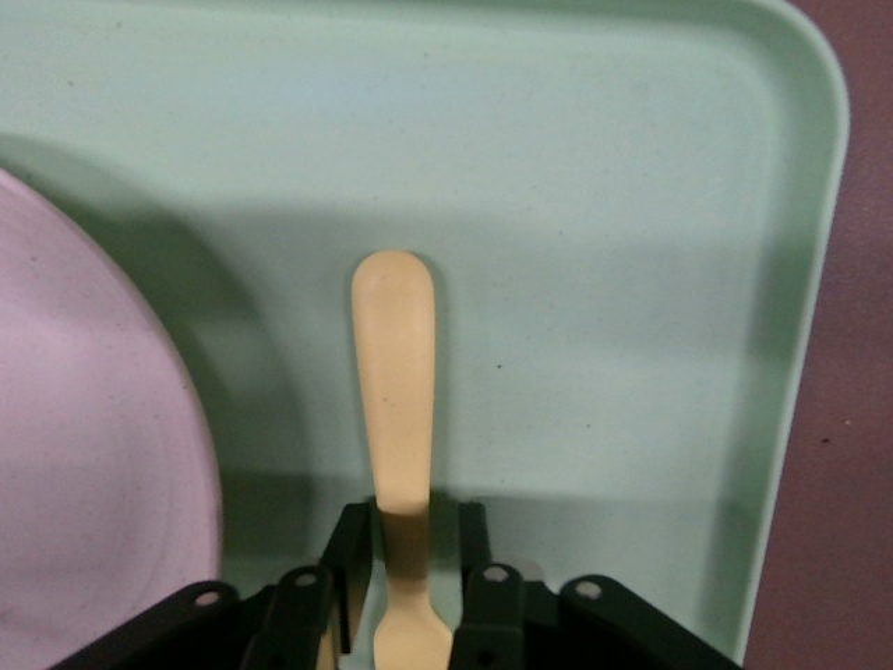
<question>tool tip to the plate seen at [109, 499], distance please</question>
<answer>Measured from the fingertips, the plate seen at [109, 499] is 91 millimetres away.</answer>
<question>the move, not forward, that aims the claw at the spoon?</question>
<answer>Lining the jaws up with the spoon requires a translation of 4 millimetres to the left and 76 millimetres up.</answer>
